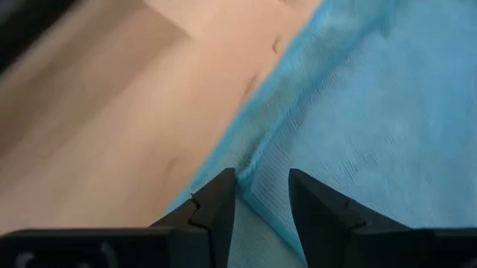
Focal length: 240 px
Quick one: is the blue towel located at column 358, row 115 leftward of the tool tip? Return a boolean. False
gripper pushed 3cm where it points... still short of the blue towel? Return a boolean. True
